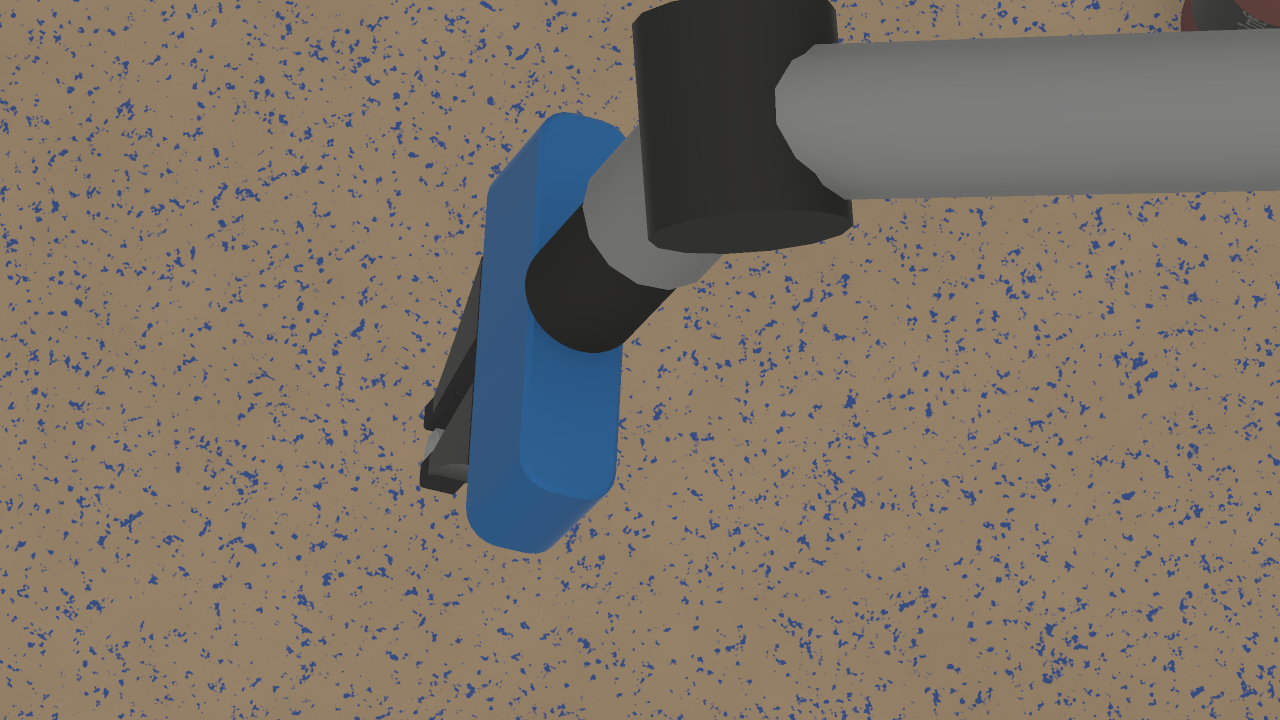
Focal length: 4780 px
The spot at pixel (x=1191, y=27) appears at a camera distance of 184 cm.
The image puts the spot at pixel (x=43, y=558) at a depth of 184 cm.
Relative to the camera, the spot at pixel (x=283, y=287) sits at a depth of 185 cm.
Looking through the camera, the spot at pixel (x=833, y=72) is about 147 cm away.
